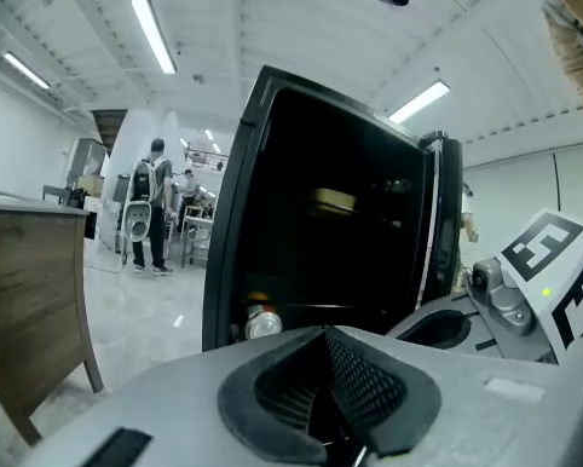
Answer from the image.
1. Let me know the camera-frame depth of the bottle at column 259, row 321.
28.9 cm
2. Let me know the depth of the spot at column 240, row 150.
24.3 cm
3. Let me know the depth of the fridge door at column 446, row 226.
26.7 cm
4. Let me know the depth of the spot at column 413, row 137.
30.2 cm
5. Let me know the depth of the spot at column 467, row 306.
10.2 cm
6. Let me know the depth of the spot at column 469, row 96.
137.4 cm
